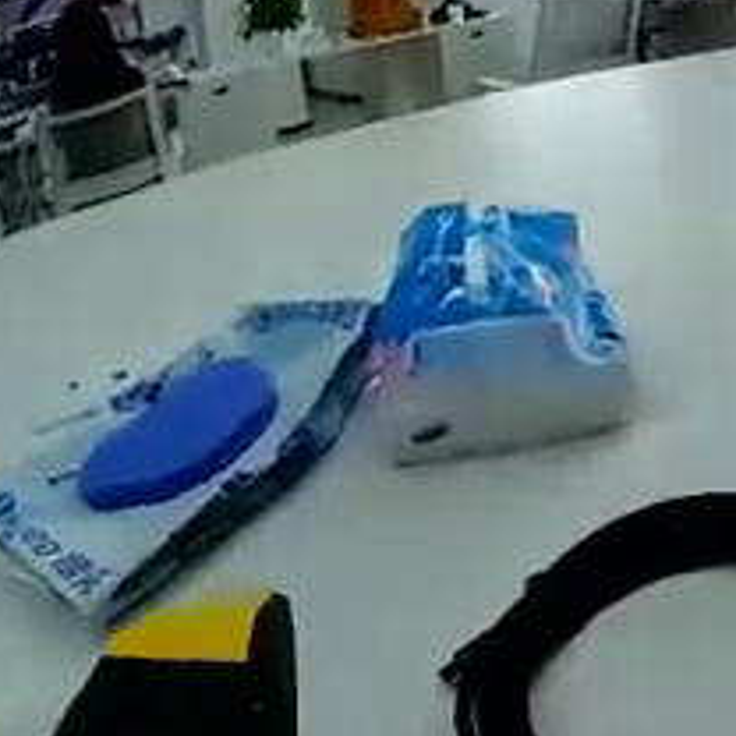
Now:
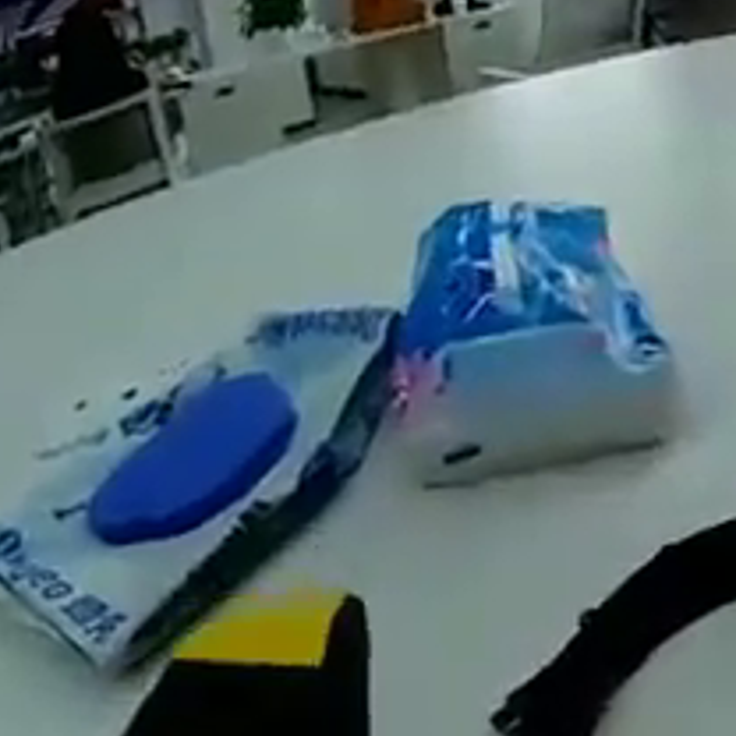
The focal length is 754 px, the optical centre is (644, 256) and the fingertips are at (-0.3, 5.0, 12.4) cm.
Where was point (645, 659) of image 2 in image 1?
[586, 624]
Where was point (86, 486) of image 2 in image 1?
[76, 456]
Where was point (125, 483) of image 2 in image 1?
[113, 453]
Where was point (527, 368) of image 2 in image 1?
[492, 356]
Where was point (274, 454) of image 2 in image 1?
[256, 430]
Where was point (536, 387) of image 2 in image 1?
[500, 374]
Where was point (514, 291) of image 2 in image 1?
[483, 286]
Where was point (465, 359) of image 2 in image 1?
[433, 346]
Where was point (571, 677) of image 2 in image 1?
[513, 638]
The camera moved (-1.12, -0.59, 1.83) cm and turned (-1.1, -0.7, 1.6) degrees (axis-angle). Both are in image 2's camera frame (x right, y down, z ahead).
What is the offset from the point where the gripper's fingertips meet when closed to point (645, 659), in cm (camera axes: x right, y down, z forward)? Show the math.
Match in image 1: (586, 624)
Lens distortion: too large to triangulate
Estimated depth ≈ 18.1 cm
Right of the camera ≈ 0.0 cm
Down from the camera ≈ 10.8 cm
Offset = (right, down, depth) - fingertips = (0.0, 10.8, 18.1) - (-0.3, 5.0, 12.4) = (0.3, 5.8, 5.7) cm
Would closing now pinch that exact spot? no
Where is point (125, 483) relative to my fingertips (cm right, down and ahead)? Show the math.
Match in image 1: (113, 453)
Lens distortion: large, but it has little effect on this depth
With the camera's turn undone = (113, 453) rotated by (1.1, 0.7, -1.6) degrees = (135, 450)
Shift in y = 450 - 483 = -33 px
Pixels from centre = 450 - 256 = 194 px
Depth = (focal length · move down - pixels from centre · move ahead) / shift = (754 · (-0.59) - 194 · 1.83) / (-33) = (-444.86 - 355.02) / (-33) = -799.88 / (-33) = 24.2 cm
Right of the camera ≈ -21.0 cm
Down from the camera ≈ 9.2 cm
Offset = (right, down, depth) - fingertips = (-21.0, 9.2, 24.2) - (-0.3, 5.0, 12.4) = (-20.7, 4.2, 11.8) cm
Would closing now pinch that exact spot? no
